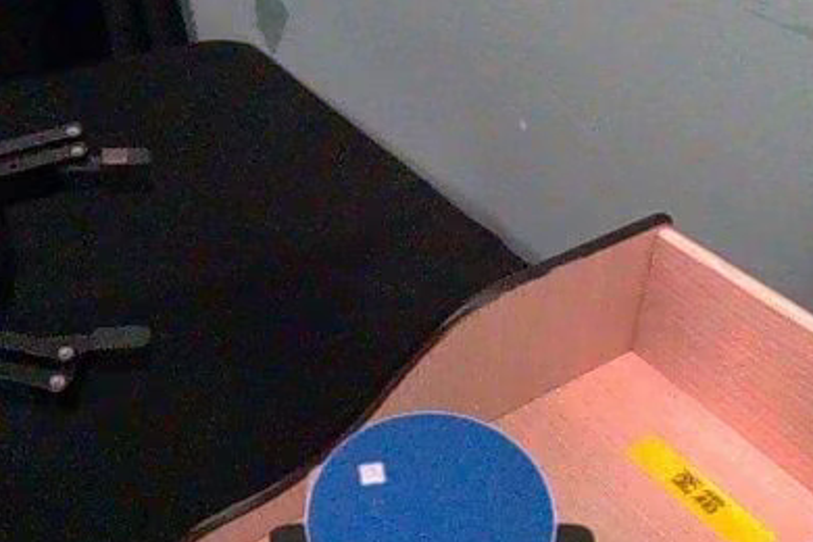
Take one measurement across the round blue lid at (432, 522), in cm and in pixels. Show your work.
Physical span ≈ 4.5 cm
Endpoints: (305, 522), (553, 522)
Span in pixels = 553 - 305 = 248 px
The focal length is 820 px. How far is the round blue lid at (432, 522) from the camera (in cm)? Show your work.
Depth = focal length · physical span / span in pixels = 820 · 4.5 / 248 = 14.9 cm
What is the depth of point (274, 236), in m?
0.517
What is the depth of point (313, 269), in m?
0.489
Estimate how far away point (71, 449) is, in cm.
38.3
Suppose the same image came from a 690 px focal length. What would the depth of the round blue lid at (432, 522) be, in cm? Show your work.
Depth = focal length · physical span / span in pixels = 690 · 4.5 / 248 = 12.5 cm
